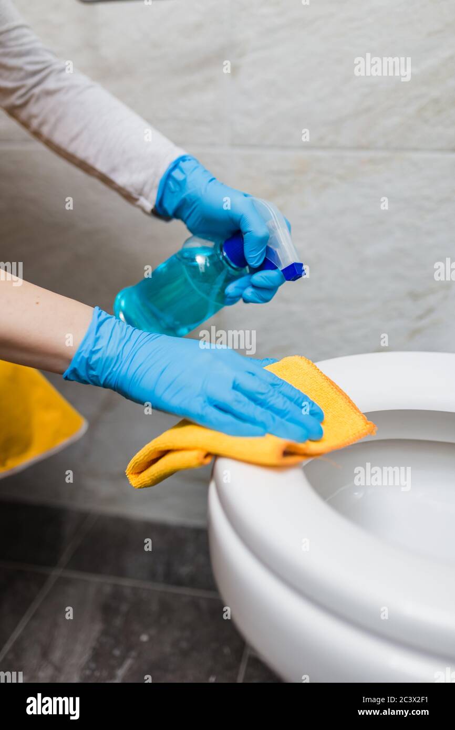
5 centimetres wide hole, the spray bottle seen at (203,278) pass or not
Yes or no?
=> No.
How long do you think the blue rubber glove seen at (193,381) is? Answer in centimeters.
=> 20.8 centimetres or so.
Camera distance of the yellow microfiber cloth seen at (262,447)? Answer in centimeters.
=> Around 61.4 centimetres.
